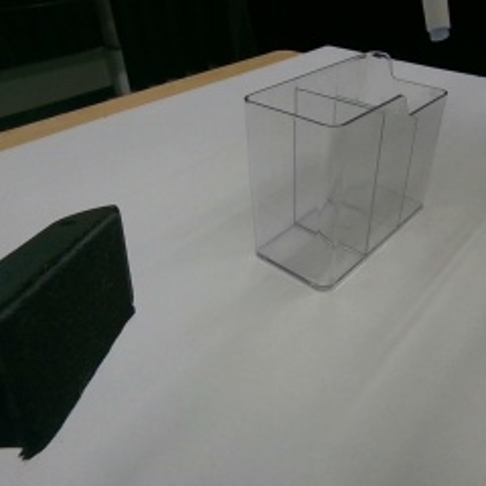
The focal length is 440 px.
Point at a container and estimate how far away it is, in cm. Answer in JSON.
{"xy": [341, 169], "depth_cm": 21.3}
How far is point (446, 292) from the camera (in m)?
0.258
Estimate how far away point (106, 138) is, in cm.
42.9
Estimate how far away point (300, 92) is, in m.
0.256
